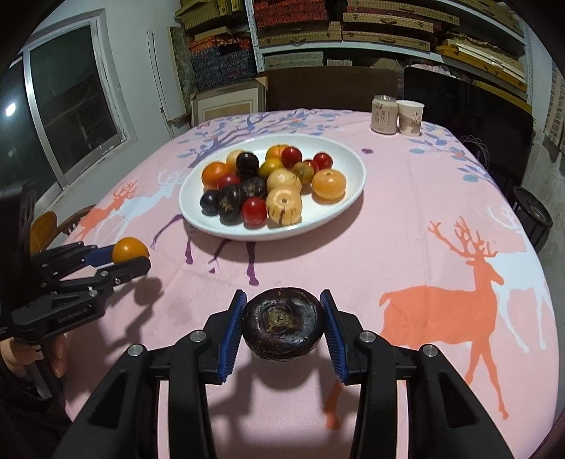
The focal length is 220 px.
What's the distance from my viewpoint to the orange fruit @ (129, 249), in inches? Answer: Roughly 6.4 inches from the viewpoint.
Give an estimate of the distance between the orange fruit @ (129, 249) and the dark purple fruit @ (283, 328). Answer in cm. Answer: Best guess: 15.9 centimetres.
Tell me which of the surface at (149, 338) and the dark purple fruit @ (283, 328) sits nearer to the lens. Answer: The dark purple fruit @ (283, 328) is closest.
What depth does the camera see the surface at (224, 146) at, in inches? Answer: I'd say 18.2 inches.
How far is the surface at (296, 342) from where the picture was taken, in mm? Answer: It's roughly 93 millimetres from the lens.
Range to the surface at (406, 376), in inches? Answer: The depth is 2.4 inches.
